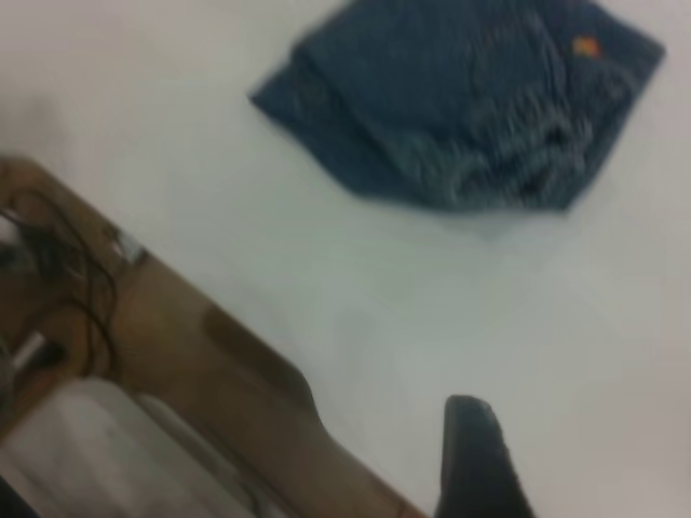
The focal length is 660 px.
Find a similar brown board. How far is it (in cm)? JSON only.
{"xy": [217, 368], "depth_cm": 49.7}
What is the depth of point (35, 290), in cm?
52.9
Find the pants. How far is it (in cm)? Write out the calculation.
Position in the image: (464, 108)
Edge pixels: (256, 106), (632, 106)
Size in pixels = 632 − 256 = 376 px
Actual size ≈ 30.6 cm
Distance = focal length × actual size ÷ size in pixels = 660 × 30.6 ÷ 376 = 53.7 cm
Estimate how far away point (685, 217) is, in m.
0.508
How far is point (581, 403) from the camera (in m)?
0.473
